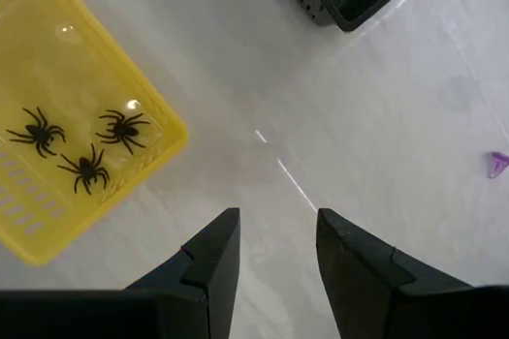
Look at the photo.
Scanning the photo from its left edge to its right, does the centre come before or after the tiny black leggy spider located at 87,169?
After.
To tap the tiny black leggy spider located at 87,169 on the edge nearest to the gripper, which edge should the gripper aim for, right or left as seen by the camera?
Right.
